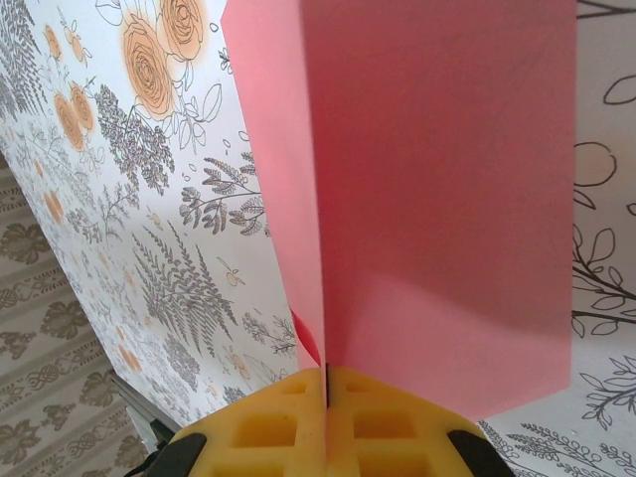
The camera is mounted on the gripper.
From point x=273, y=38, how far is point x=430, y=452? Answer in centimetres.
That's roughly 11.1 centimeters.
Is it point x=74, y=108 or point x=430, y=452 that's closer to the camera?
That's point x=430, y=452.
Work out which of point x=611, y=162 and point x=273, y=38 is closer to the camera.
Point x=611, y=162 is closest.
Checking: how far is point x=447, y=351 from my camera right now? Answer in centimetres.
11.1 centimeters from the camera.
Estimate the camera's range to point x=474, y=396. Answer in centimetres.
11.3 centimeters or so.
So how far away from us is point x=508, y=341 in this picture? Answer in centimetres.
Depth: 9.8 centimeters.
I'm wondering how far point x=74, y=108 is from point x=508, y=341. Answer in centimetres.
Straight line: 29.0 centimeters.
